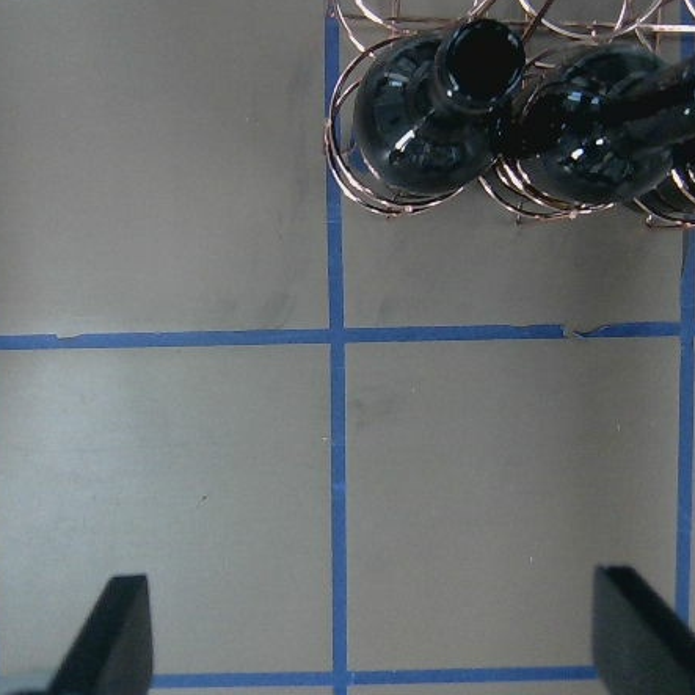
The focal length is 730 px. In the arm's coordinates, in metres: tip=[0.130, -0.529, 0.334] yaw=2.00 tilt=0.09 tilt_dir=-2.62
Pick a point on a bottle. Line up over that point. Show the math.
Bottle: pixel (460, 99)
Where the gripper would land: (336, 402)
Error right in the picture ≈ 0.037 m
Error up in the picture ≈ 0.128 m
Picture right, in the arm's axes = (cos(yaw), sin(yaw)) = (cos(2.00), sin(2.00)) = (-0.416, 0.909)
Picture up, in the arm's axes = (-sin(yaw), cos(yaw)) = (-0.909, -0.416)
Move = error right · picture right + error up · picture up = 0.037 · (-0.416, 0.909) + 0.128 · (-0.909, -0.416) = (-0.132, -0.020) m
New position = tip + move = (0.130, -0.529) + (-0.132, -0.020) = (-0.002, -0.549) m
Distance to move = √((-0.132)² + (-0.020)²) = 0.134 m
Lined up before the move (within 0.02 m)? 0.134 ≥ 0.02, so no
